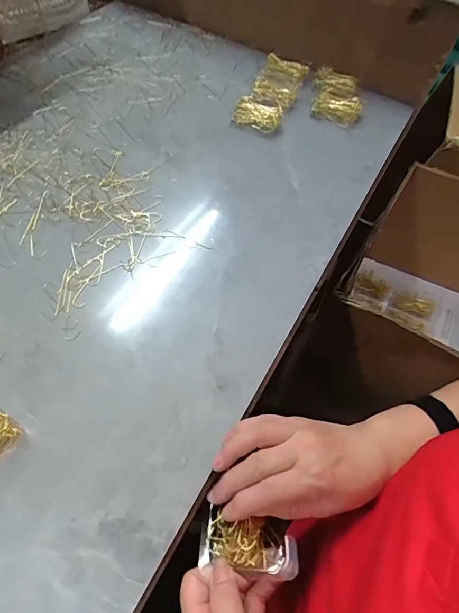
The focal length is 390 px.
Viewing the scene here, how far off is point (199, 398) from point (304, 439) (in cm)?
9.9

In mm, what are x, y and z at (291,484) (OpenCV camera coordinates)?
(46, 132, 292)

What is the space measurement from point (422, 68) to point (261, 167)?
0.362 m

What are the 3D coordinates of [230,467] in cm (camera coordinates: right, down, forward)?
(0.1, 13.1, 31.9)

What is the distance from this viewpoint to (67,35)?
69.3 cm

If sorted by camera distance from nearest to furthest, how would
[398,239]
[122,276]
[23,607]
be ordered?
[23,607]
[122,276]
[398,239]

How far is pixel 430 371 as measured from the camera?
1.710 ft

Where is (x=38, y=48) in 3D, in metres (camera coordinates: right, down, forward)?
(-0.318, -0.429, 0.654)

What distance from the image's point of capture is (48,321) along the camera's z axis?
386 millimetres

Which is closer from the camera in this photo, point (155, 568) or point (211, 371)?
point (155, 568)

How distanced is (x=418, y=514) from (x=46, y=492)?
0.270 metres

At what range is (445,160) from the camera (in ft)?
2.217

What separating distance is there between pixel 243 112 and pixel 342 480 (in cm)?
50.3

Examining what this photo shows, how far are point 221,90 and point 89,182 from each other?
0.286 m

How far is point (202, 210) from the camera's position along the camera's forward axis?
470 mm

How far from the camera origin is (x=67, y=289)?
16.03 inches

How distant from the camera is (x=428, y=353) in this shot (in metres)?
0.499

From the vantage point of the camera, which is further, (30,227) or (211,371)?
(30,227)

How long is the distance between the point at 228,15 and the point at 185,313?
0.616m

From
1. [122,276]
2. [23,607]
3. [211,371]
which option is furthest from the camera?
[122,276]

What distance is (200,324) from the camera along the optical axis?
1.303 ft

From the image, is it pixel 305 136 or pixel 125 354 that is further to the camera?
pixel 305 136

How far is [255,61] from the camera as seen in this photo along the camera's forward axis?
0.672 meters
